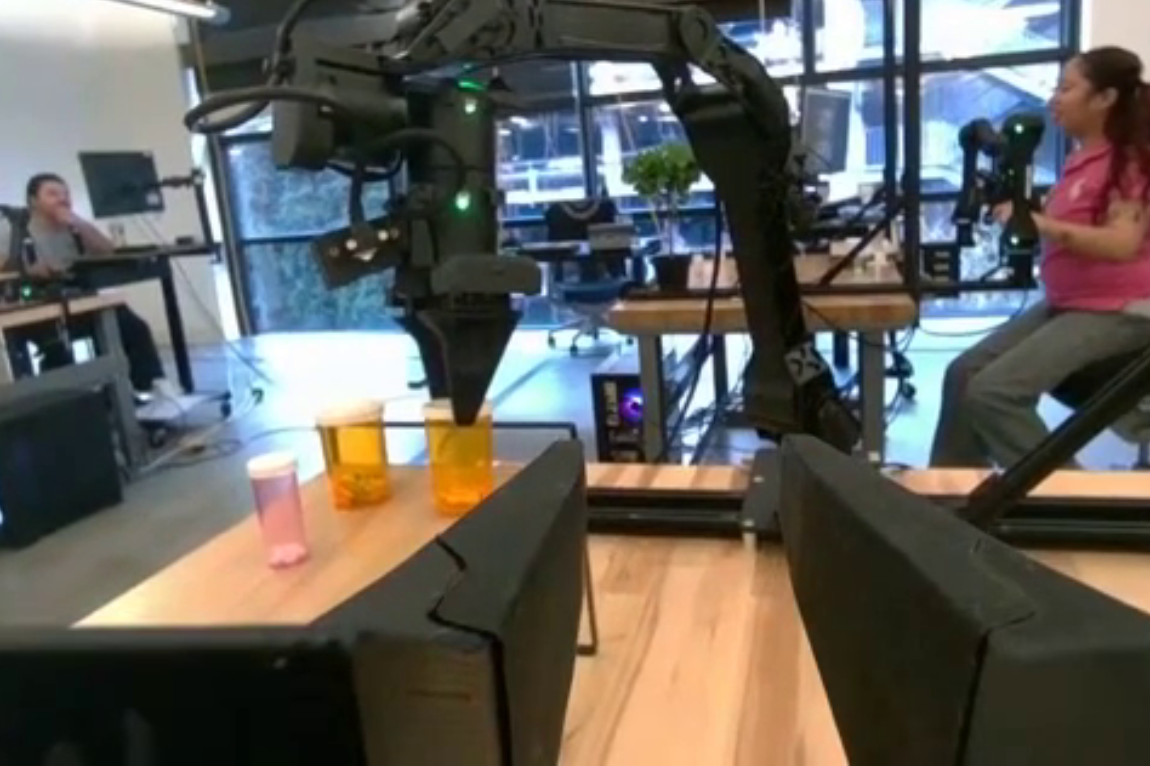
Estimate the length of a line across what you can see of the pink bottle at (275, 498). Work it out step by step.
Actual span ≈ 6.7 cm
Edge pixels: (270, 454), (285, 567)
Apparent span = √((285 - 270)² + (567 - 454)²) = 114 px
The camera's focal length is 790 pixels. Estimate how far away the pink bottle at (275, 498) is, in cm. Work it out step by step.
Distance = focal length · actual span / apparent span = 790 · 6.7 / 114 = 46.4 cm
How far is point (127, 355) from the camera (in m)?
3.812
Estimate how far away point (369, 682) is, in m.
0.036
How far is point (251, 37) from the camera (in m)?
4.735
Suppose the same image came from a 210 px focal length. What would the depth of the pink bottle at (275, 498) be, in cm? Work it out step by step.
Distance = focal length · actual span / apparent span = 210 · 6.7 / 114 = 12.3 cm
